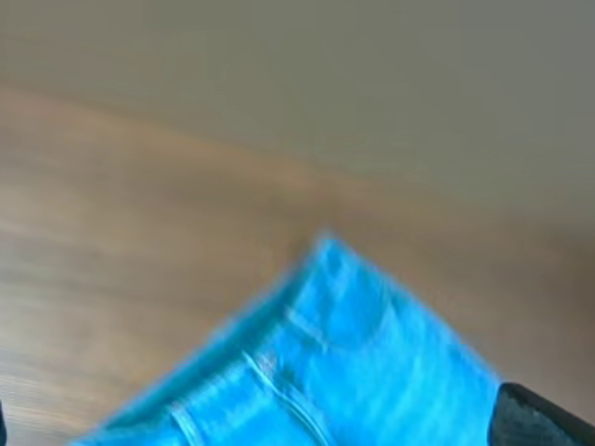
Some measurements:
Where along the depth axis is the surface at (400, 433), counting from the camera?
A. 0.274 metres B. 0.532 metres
B

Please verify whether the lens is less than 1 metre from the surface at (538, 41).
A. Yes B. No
A

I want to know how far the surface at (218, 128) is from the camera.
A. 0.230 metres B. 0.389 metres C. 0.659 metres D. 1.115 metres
C

